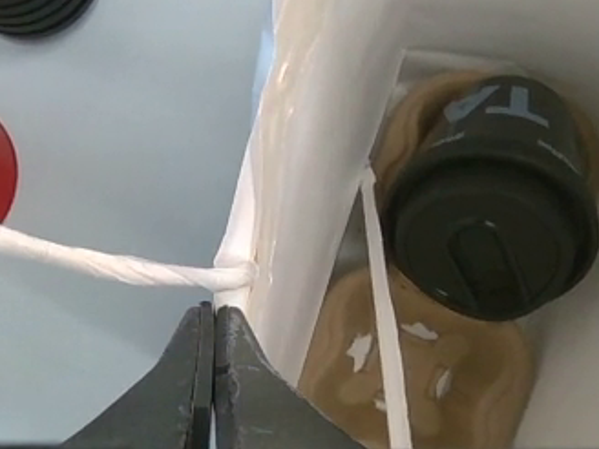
How much is the width of the lid seen at [490, 238] in meters? A rough figure will do.
Answer:
0.08
Can you tell how far the lid seen at [490, 238] is from the camera in meters? A rough figure will do.
Answer:
0.29
